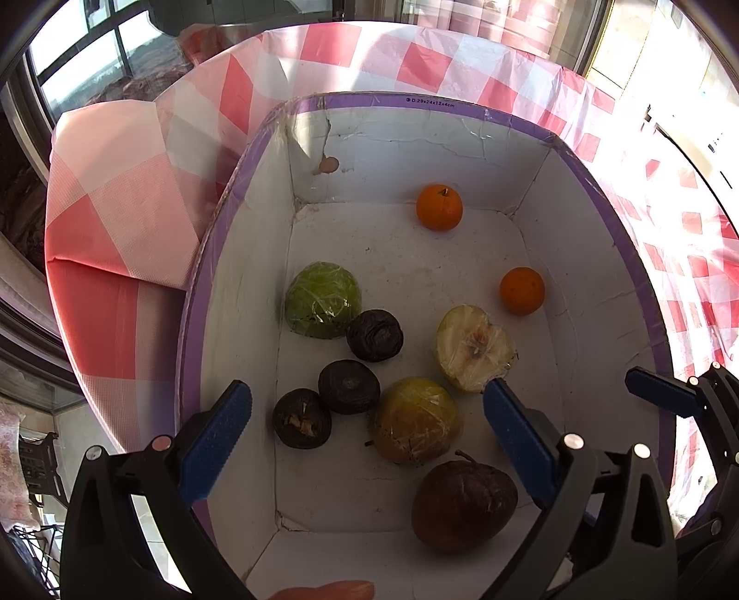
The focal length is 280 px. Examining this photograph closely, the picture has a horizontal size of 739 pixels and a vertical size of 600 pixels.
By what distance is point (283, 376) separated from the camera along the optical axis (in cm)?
20.1

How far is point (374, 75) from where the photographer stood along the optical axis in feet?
0.80

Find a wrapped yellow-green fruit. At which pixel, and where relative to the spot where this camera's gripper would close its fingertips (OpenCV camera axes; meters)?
(415, 418), offset (0.029, 0.036, 0.034)

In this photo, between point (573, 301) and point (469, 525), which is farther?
point (573, 301)

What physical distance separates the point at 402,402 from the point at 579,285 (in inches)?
6.82

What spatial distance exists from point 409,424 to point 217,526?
0.12m

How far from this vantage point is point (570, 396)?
0.19 m

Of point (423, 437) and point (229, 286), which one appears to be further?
point (423, 437)

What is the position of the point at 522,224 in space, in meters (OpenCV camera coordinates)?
(0.164, -0.086, 0.265)

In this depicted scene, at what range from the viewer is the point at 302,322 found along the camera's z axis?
19.9cm

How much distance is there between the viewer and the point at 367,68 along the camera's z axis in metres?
0.24

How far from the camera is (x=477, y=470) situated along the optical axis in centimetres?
13.3

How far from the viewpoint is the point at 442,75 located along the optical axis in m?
0.25

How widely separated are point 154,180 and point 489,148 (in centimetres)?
25.2

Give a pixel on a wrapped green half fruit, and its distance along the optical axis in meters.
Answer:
(322, 300), 0.194 meters

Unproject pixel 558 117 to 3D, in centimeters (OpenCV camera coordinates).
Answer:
(28.5, -28.1, 28.8)

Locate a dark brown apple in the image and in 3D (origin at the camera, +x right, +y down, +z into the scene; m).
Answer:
(463, 501), at (0.050, 0.103, 0.117)

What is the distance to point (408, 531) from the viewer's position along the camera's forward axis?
0.511 feet

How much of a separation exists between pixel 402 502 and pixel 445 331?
12.8 cm

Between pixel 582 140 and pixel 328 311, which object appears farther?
pixel 582 140
